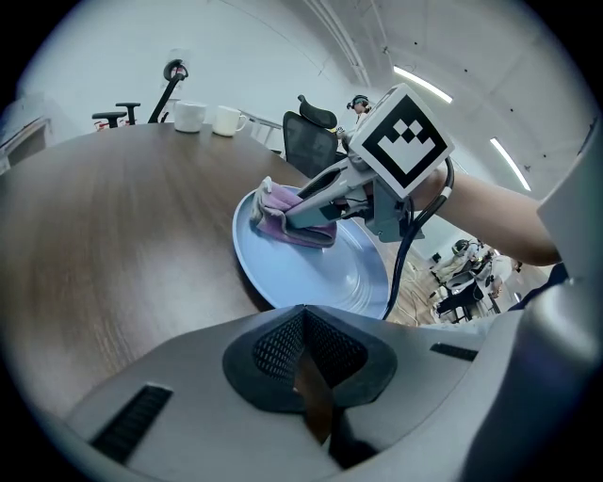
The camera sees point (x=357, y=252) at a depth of 25.1 centimeters.
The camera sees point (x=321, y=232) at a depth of 19.8 centimeters.
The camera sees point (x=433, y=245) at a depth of 314.8 centimeters.
